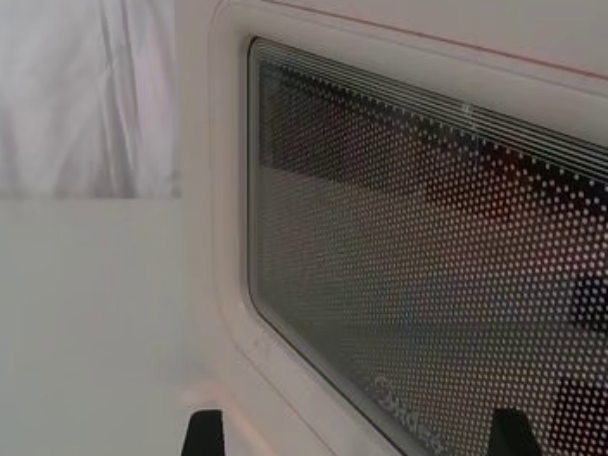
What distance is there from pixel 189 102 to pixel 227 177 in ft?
0.136

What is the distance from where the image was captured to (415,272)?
0.222 meters

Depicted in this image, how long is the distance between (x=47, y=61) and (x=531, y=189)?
57.0 centimetres

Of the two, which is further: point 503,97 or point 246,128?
point 246,128

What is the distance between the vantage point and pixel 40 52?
63.6cm

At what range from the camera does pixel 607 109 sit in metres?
0.145

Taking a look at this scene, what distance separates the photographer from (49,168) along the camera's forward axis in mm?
677

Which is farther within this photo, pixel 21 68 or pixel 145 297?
pixel 21 68

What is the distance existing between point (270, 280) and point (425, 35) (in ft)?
0.507

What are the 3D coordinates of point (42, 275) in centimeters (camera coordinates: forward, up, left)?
(50.5, -3.4, 19.1)

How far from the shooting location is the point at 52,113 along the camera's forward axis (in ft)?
2.159

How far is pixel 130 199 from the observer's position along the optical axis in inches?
25.12

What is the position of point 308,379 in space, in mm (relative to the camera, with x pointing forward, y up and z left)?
(291, -63, -2)

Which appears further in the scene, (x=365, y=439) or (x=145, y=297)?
(x=145, y=297)

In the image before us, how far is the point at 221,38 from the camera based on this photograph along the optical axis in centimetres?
28.2

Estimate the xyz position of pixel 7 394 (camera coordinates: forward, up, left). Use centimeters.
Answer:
(38.6, -9.2, 16.5)

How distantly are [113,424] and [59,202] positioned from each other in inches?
12.32

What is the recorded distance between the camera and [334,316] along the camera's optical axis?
0.884ft

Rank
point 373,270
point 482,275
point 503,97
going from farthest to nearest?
point 373,270 > point 482,275 > point 503,97

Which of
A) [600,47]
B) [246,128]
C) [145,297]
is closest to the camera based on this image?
[600,47]

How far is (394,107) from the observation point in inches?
8.15

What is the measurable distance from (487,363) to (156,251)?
379mm

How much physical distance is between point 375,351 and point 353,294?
22 millimetres
